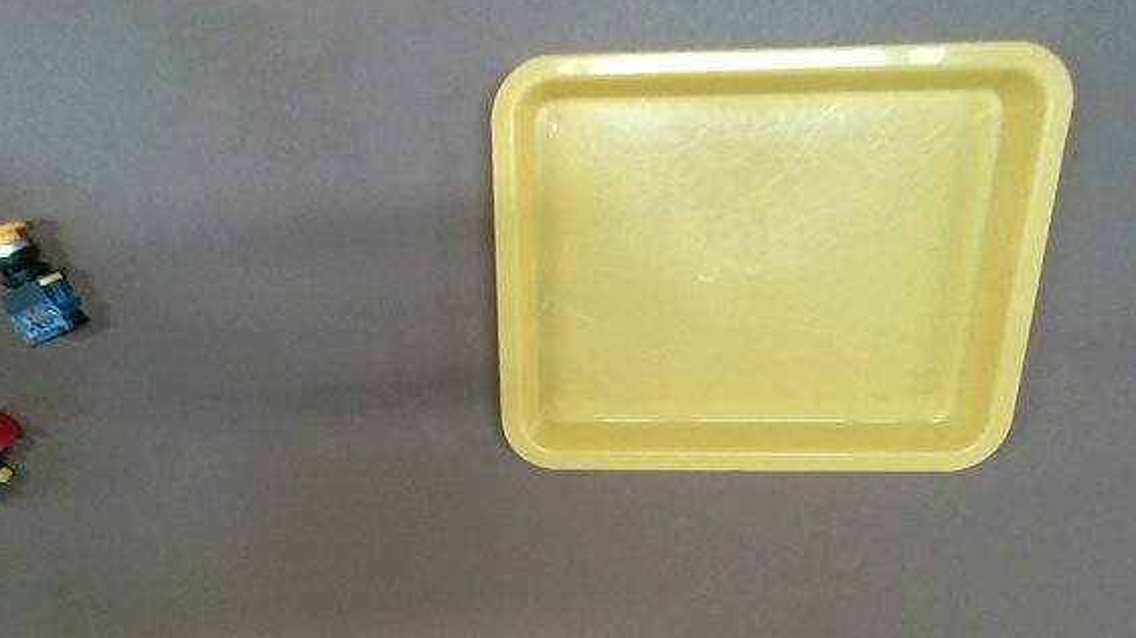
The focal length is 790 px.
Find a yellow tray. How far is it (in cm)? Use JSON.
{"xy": [770, 254], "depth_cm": 50.5}
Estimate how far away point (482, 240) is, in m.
0.515
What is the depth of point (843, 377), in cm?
52.9
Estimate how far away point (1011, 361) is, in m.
0.492
